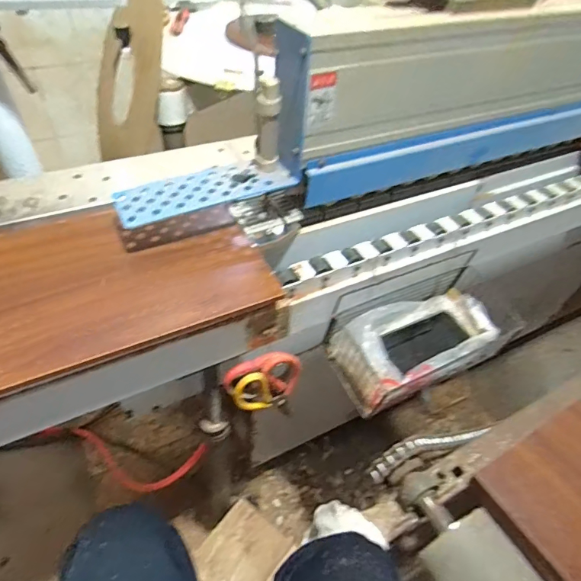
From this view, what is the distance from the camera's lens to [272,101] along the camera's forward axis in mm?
524

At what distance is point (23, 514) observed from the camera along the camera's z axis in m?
1.185

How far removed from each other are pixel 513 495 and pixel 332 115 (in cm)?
53.7

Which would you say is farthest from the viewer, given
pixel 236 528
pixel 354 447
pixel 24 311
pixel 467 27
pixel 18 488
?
pixel 354 447

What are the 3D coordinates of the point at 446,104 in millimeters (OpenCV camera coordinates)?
(229, -273, 635)

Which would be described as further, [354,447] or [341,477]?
[354,447]

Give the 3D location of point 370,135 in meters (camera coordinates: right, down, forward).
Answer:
(0.111, -0.217, 0.603)

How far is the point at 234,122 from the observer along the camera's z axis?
1.082m

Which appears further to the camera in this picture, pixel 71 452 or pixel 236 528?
pixel 71 452

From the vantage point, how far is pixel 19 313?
46.2cm

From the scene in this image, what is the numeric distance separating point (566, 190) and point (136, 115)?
97.9 centimetres

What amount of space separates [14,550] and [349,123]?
4.288 ft

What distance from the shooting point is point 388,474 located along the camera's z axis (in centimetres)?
63.3

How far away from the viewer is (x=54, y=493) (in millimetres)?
1224

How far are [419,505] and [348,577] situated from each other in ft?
0.554

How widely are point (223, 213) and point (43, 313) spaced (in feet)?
0.880

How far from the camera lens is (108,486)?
1245 mm

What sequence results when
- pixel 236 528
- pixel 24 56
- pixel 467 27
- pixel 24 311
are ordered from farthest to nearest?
1. pixel 24 56
2. pixel 236 528
3. pixel 467 27
4. pixel 24 311

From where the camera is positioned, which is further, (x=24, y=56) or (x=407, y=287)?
(x=24, y=56)

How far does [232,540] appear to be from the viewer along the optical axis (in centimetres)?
91.7

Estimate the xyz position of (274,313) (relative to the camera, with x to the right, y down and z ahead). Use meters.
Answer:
(-0.021, 0.030, 0.549)

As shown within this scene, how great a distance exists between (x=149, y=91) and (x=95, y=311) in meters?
0.722

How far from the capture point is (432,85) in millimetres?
607
